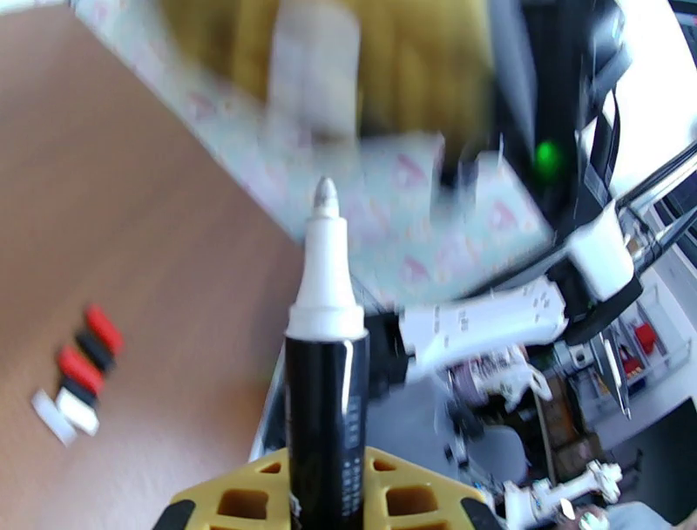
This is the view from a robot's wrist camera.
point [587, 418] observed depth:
278.9 cm.
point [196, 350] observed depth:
34.3 cm.
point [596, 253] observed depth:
25.6 cm.
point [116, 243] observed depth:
31.9 cm.
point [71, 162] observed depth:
30.3 cm.
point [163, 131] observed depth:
45.6 cm.
